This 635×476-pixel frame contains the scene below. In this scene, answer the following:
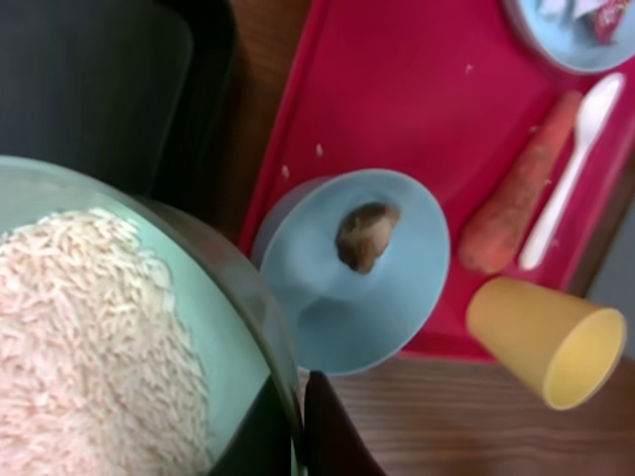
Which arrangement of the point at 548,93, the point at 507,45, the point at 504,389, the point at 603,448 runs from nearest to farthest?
the point at 507,45 < the point at 548,93 < the point at 504,389 < the point at 603,448

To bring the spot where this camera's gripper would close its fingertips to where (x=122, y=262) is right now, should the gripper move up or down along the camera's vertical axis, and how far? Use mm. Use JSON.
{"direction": "up", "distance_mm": 28}

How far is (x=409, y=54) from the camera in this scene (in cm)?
25.8

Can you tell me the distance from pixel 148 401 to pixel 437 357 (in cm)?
27.2

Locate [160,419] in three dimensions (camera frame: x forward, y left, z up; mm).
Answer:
(115, 43, -50)

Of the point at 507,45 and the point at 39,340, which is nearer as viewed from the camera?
the point at 39,340

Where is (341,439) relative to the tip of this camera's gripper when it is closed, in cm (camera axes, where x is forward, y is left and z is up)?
(-3.2, -0.8, 0.4)

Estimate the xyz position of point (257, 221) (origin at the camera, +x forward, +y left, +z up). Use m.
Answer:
(0.248, 0.035, 0.010)

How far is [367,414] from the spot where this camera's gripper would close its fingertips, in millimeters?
271

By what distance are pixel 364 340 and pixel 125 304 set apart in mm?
187

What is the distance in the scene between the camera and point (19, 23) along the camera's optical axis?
6.81 inches

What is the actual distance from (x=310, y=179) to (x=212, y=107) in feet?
0.27

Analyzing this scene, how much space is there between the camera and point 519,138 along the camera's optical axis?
12.49 inches

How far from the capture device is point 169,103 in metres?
0.21

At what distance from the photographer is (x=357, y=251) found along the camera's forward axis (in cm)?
24.5

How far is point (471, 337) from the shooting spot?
0.36m

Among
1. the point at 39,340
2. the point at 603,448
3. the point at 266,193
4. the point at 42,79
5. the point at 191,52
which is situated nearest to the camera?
the point at 39,340

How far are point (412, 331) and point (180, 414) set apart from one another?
6.98 inches

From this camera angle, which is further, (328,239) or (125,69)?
(328,239)

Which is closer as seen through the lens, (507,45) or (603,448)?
(507,45)

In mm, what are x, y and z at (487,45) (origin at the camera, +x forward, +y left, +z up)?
(280, -110, 124)

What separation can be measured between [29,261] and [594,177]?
404mm

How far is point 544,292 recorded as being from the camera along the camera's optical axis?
310 millimetres

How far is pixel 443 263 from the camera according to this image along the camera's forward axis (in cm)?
25.9

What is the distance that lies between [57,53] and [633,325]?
481 millimetres

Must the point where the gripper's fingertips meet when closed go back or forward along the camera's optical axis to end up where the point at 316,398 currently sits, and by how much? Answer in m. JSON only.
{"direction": "back", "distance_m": 0.018}

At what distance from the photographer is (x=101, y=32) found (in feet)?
0.61
